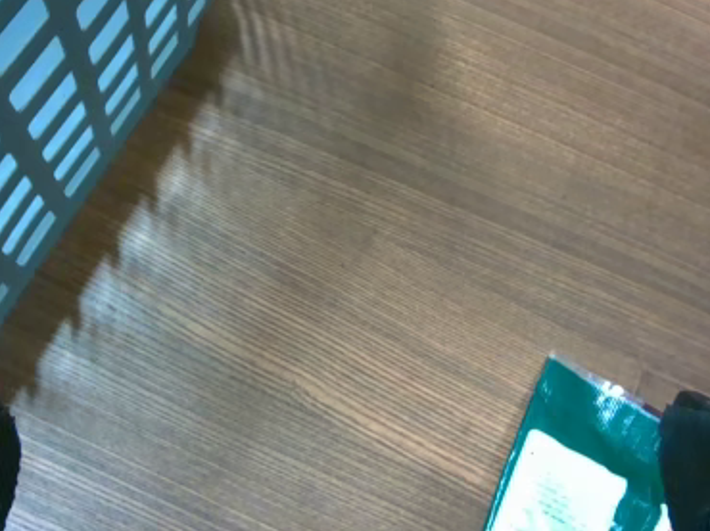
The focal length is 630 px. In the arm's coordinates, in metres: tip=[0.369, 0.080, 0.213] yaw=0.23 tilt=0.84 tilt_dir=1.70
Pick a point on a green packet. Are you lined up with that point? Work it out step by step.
Green packet: at (578, 505)
Spot straight below the gripper: (289, 447)
Gap right in the picture: about 0.140 m
Gap up in the picture: about -0.026 m
Picture right, in the arm's axes = (cos(yaw), sin(yaw)) = (cos(0.23), sin(0.23)) = (0.974, 0.228)
Picture up, in the arm's axes = (-sin(yaw), cos(yaw)) = (-0.228, 0.974)
Move = gap right * picture right + gap up * picture up = 0.140 * (0.974, 0.228) + (-0.026) * (-0.228, 0.974) = (0.142, 0.007) m
Goal = tip + move = (0.369, 0.080) + (0.142, 0.007) = (0.511, 0.087) m
Length of the move = sqrt(0.142^2 + 0.007^2) = 0.142 m
Lined up (within 0.02 m)? 0.142 >= 0.02, so no
